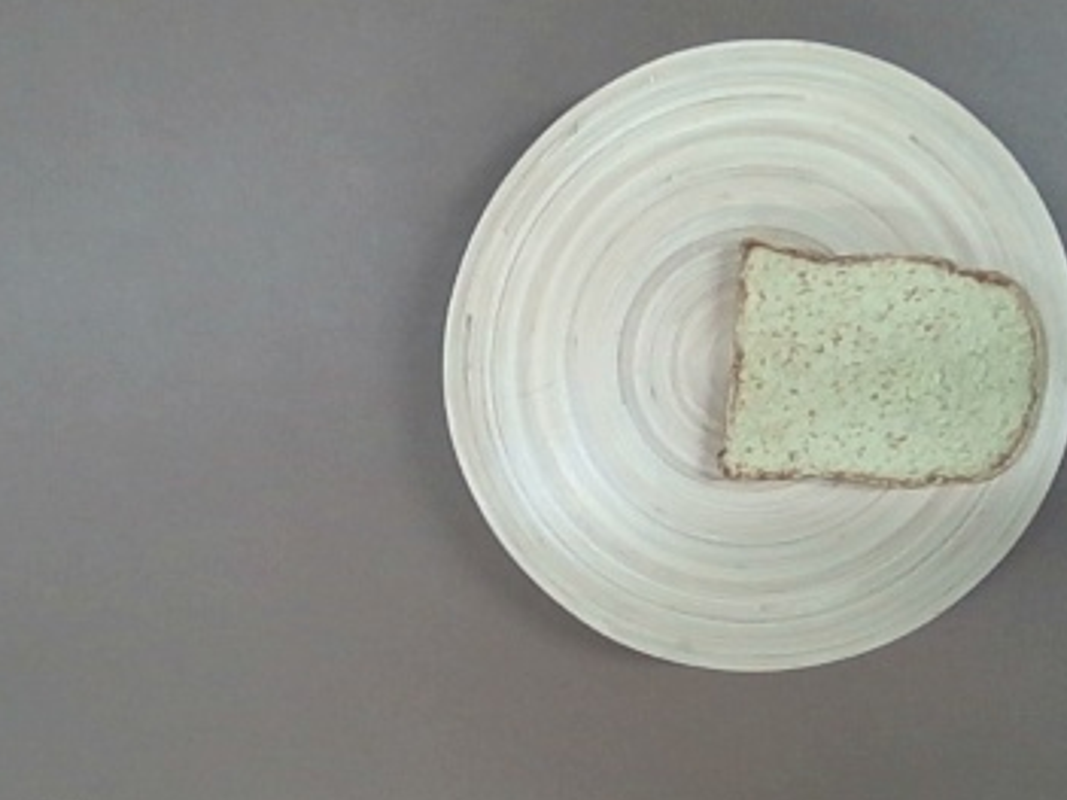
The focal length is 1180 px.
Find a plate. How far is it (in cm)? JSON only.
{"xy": [588, 336], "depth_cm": 59.2}
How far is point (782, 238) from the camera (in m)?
0.58
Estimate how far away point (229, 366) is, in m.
0.62
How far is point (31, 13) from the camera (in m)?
0.60
